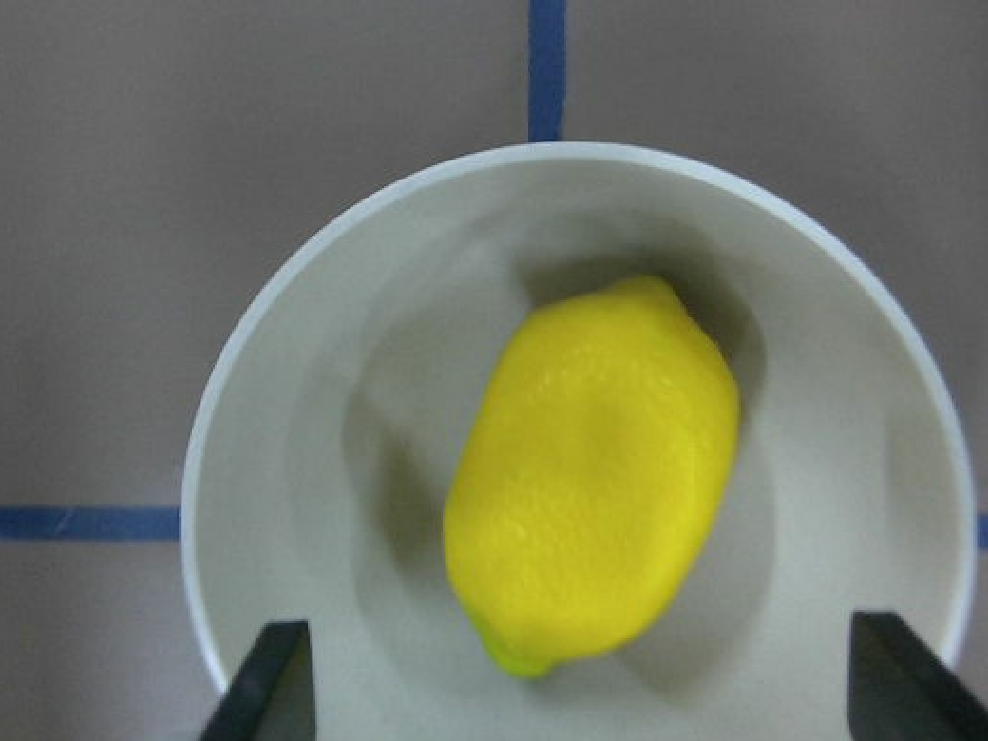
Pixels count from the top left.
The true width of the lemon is 5.5 cm.
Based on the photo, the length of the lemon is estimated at 9.6 cm.
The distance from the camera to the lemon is 18.1 cm.
